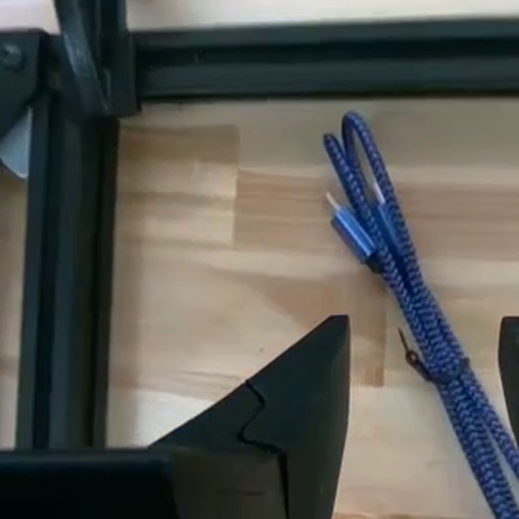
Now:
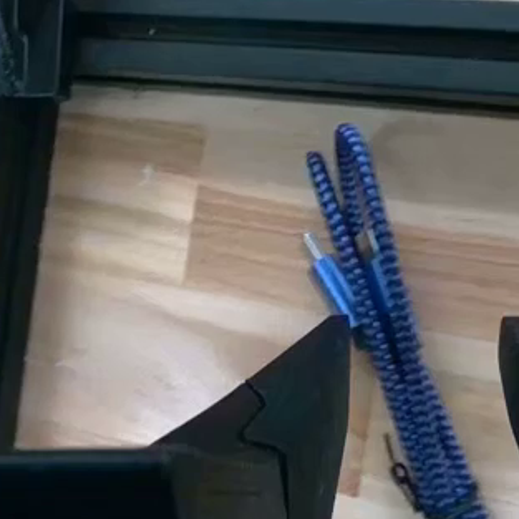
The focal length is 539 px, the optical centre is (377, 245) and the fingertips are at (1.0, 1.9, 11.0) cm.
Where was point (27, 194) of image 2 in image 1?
[103, 193]
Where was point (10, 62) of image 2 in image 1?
[99, 90]
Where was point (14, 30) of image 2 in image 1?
[99, 66]
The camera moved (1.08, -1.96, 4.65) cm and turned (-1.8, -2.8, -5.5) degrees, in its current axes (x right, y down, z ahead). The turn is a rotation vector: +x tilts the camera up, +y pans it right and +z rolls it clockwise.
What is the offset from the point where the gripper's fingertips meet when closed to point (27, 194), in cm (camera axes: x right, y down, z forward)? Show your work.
In image 1: (103, 193)
Lens distortion: small
Without the rotation = (103, 193) rotated by (1.8, 2.8, 5.5) degrees = (141, 153)
Parallax in x = 141 - 27 = 114 px
Pixels from centre = 141 - 377 = -236 px
Depth = (focal length * move right - pixels from centre * move ahead) / parallax = (539 * 1.08 - (-236) * 4.65) / 114 = (582.12 - (-1097.4)) / 114 = 1679.52 / 114 = 14.7 cm
Right of the camera: about -9.7 cm
Down from the camera: about -1.4 cm
Offset = (right, down, depth) - fingertips = (-9.7, -1.4, 14.7) - (1.0, 1.9, 11.0) = (-10.7, -3.3, 3.7) cm
Between the fingers? no
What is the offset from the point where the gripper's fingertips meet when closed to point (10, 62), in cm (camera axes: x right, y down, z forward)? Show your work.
In image 1: (99, 90)
Lens distortion: small
Without the rotation = (99, 90) rotated by (1.8, 2.8, 5.5) degrees = (145, 51)
Parallax in x = 145 - 10 = 135 px
Pixels from centre = 145 - 377 = -232 px
Depth = (focal length * move right - pixels from centre * move ahead) / parallax = (539 * 1.08 - (-232) * 4.65) / 135 = (582.12 - (-1078.8)) / 135 = 1660.92 / 135 = 12.3 cm
Right of the camera: about -8.5 cm
Down from the camera: about -4.3 cm
Offset = (right, down, depth) - fingertips = (-8.5, -4.3, 12.3) - (1.0, 1.9, 11.0) = (-9.5, -6.2, 1.3) cm
Between the fingers? no
